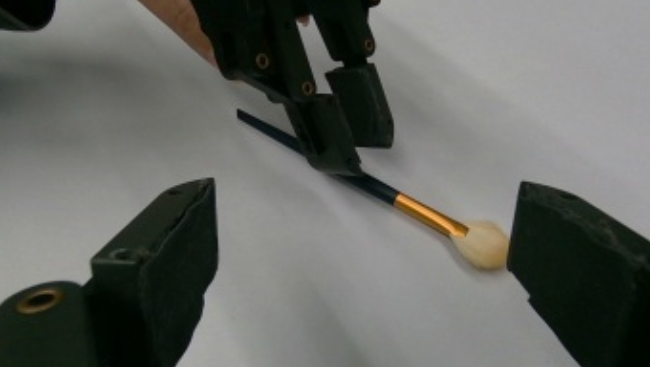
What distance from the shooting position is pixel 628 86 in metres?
0.245

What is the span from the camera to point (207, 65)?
0.889 feet

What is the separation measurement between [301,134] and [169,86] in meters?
0.127

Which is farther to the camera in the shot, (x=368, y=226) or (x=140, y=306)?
(x=368, y=226)

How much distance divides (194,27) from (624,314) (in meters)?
0.175

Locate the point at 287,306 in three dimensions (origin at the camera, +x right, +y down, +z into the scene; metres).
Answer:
(-0.015, 0.051, 0.172)

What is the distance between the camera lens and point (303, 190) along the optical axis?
0.680 feet

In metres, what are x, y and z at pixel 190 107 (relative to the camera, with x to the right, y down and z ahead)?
(-0.081, -0.045, 0.247)

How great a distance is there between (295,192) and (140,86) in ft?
0.435

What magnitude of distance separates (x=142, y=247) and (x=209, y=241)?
0.022m

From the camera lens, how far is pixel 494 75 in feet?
0.835

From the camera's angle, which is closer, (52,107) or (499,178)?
(499,178)

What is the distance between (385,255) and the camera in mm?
185

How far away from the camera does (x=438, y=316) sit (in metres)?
0.167

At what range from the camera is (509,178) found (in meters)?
0.207

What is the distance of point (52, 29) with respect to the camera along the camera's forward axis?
303 millimetres

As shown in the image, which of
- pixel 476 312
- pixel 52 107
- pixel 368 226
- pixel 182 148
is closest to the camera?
pixel 476 312
